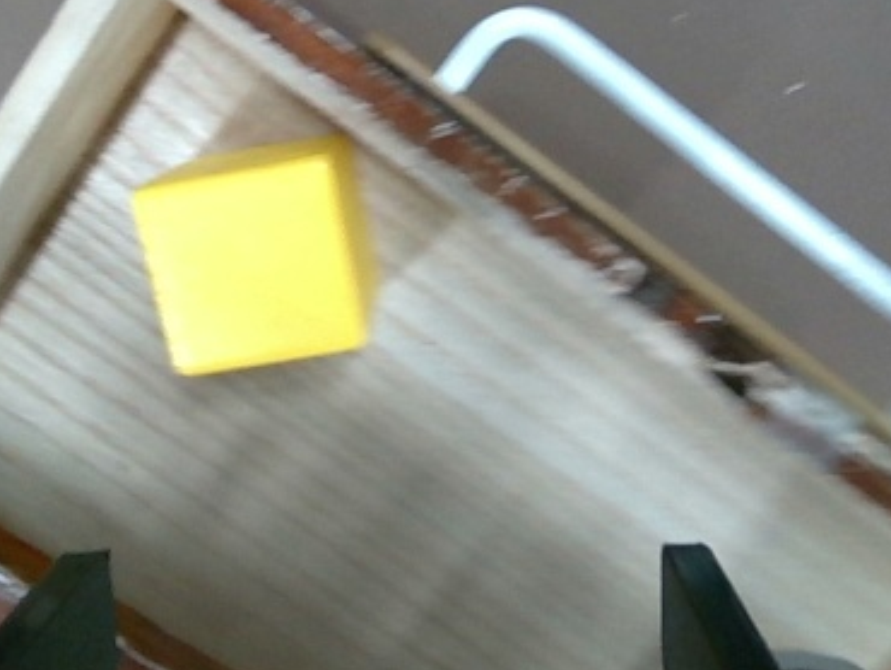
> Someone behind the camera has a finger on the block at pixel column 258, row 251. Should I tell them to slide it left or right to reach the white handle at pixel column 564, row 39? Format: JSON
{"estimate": "right"}
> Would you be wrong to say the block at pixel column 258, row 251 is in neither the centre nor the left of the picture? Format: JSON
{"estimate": "yes"}
